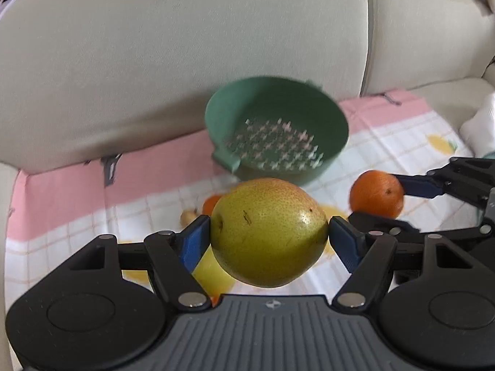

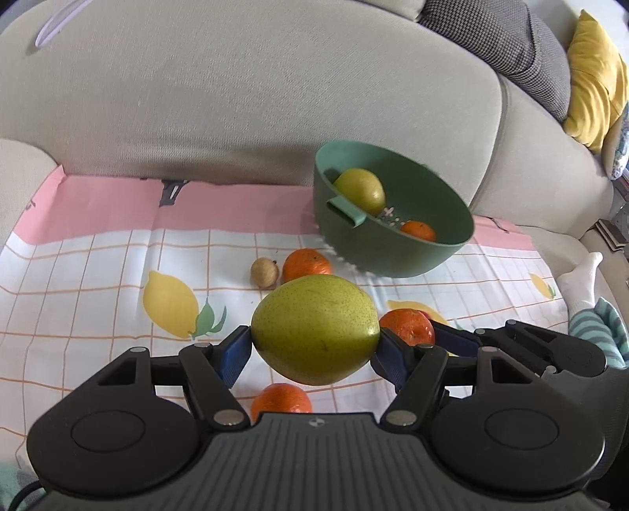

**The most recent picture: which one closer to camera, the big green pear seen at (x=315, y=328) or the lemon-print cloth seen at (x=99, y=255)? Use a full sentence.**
In the depth comparison of the big green pear seen at (x=315, y=328) and the lemon-print cloth seen at (x=99, y=255), the closer one is the big green pear.

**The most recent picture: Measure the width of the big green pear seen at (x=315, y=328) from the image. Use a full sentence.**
The estimated width of the big green pear seen at (x=315, y=328) is 5.7 centimetres.

